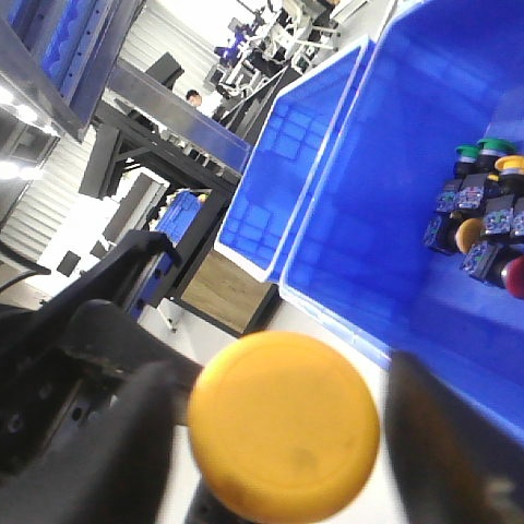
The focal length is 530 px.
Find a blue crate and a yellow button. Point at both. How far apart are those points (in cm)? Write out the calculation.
Blue crate: at (308, 114), depth ≈ 102.6 cm
Yellow button: at (284, 426), depth ≈ 9.8 cm
Gap in the image plane ≈ 30.1 cm
Depth gap = 102.6 - 9.8 = 92.8 cm
Straight-line distance = sqrt(gap in the image plane^2 + depth gap^2) = sqrt(30.1^2 + 92.8^2) = 97.6 cm
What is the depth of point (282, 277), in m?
0.578
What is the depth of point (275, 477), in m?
0.094
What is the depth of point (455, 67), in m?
0.604
